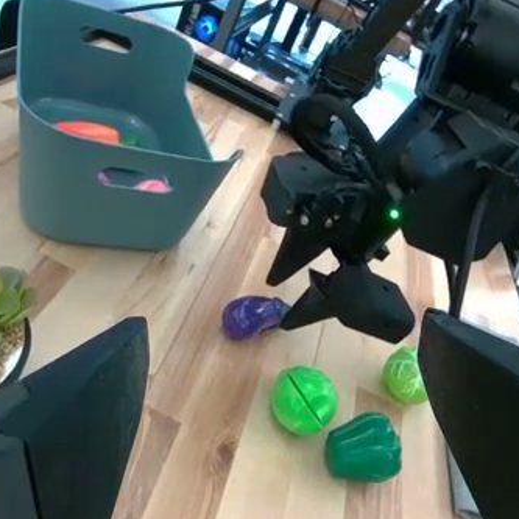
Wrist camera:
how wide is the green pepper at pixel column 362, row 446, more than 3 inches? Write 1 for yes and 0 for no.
0
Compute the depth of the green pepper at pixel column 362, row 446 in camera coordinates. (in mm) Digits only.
365
